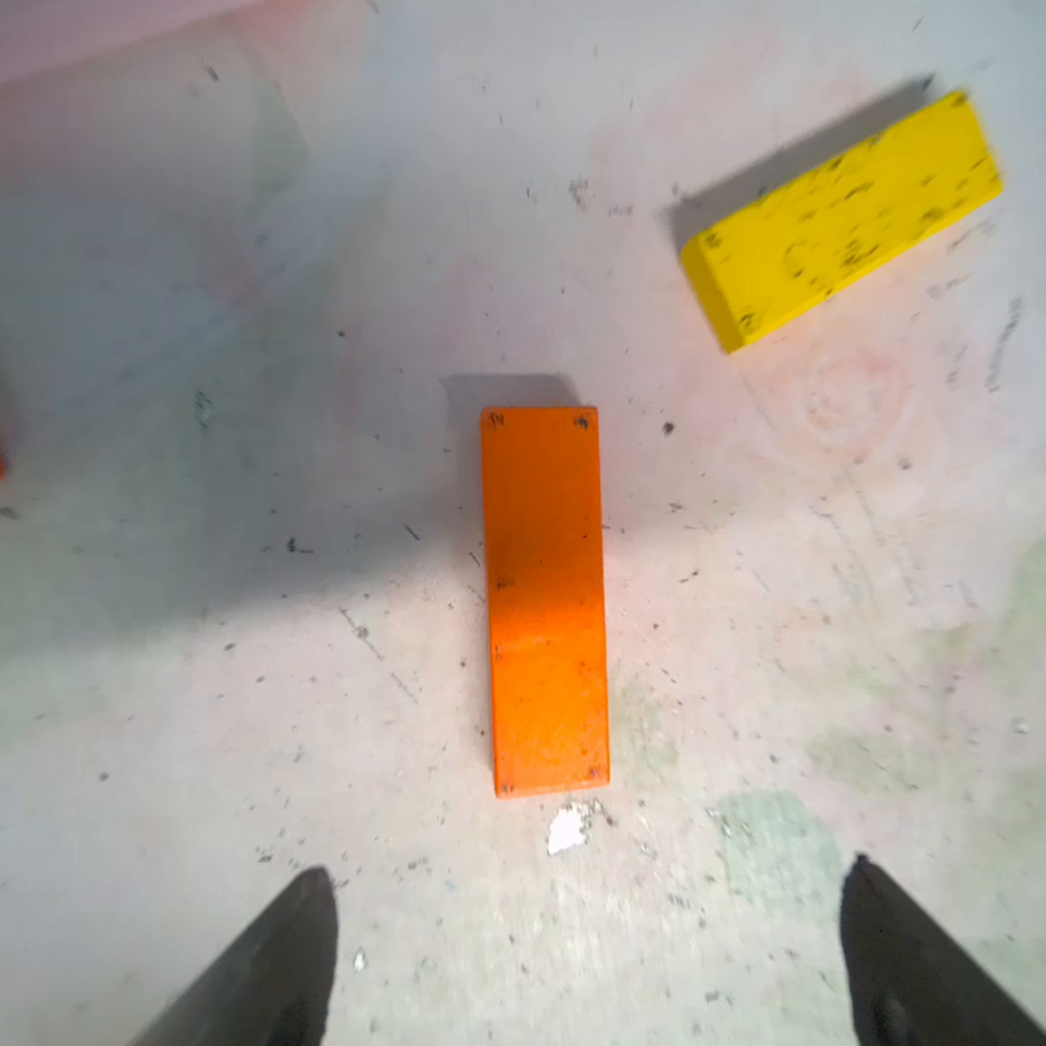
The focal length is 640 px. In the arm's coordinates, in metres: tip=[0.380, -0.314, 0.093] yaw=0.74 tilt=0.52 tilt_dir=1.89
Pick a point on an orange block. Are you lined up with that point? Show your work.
Orange block: pixel (540, 444)
Going straight down, the gripper lands at: (529, 739)
Gap right in the picture: about 0.003 m
Gap up in the picture: about 0.065 m
Picture right, in the arm's axes = (cos(yaw), sin(yaw)) = (cos(0.74), sin(0.74)) = (0.738, 0.674)
Picture up, in the arm's axes = (-sin(yaw), cos(yaw)) = (-0.674, 0.738)
Move = gap right * picture right + gap up * picture up = 0.003 * (0.738, 0.674) + 0.065 * (-0.674, 0.738) = (-0.042, 0.050) m
New position = tip + move = (0.380, -0.314) + (-0.042, 0.050) = (0.338, -0.264) m
Distance to move = sqrt((-0.042)^2 + 0.050^2) = 0.065 m
Lined up (within 0.02 m)? 0.065 >= 0.02, so no
